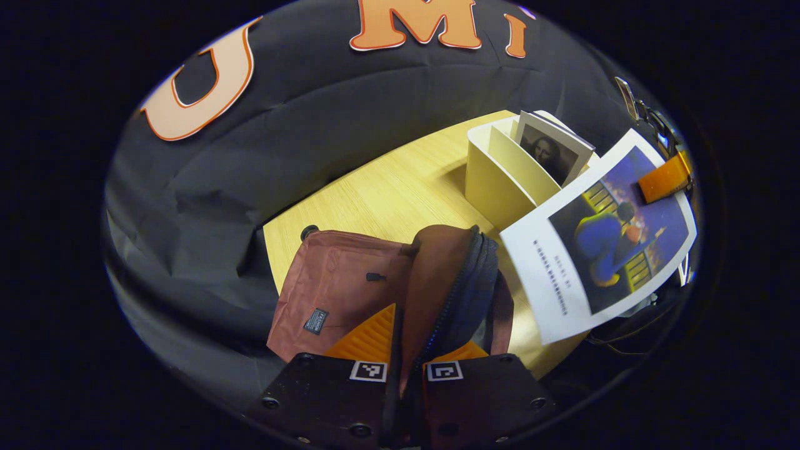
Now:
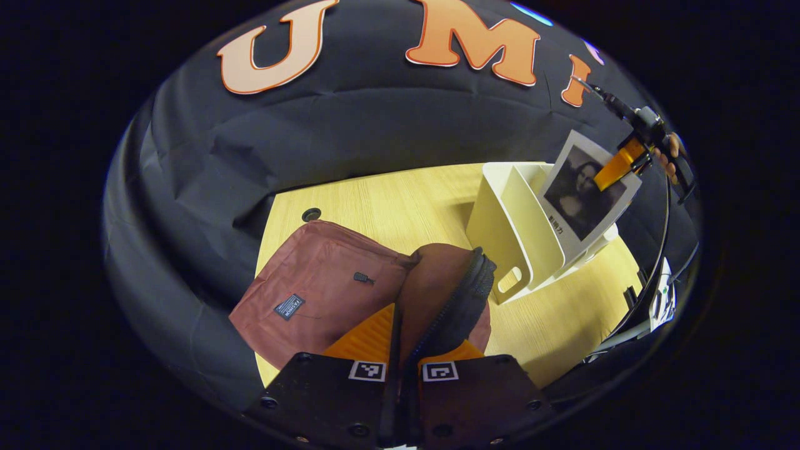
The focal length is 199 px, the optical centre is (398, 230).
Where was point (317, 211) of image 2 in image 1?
[313, 227]
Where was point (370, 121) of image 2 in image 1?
[332, 120]
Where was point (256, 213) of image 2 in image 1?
[254, 253]
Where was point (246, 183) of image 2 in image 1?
[229, 227]
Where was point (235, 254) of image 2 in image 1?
[254, 300]
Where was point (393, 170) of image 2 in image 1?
[369, 160]
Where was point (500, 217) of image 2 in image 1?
[504, 178]
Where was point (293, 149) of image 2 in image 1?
[262, 174]
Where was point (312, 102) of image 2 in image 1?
[263, 120]
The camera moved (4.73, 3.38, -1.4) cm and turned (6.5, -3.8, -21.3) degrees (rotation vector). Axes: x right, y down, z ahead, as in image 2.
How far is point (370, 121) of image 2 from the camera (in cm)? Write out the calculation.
Match in image 1: (332, 120)
Lens distortion: too large to triangulate
Depth by eye ~ 41.6 cm
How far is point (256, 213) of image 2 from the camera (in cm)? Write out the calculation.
Match in image 1: (254, 253)
Lens distortion: too large to triangulate
Depth by eye ~ 53.7 cm
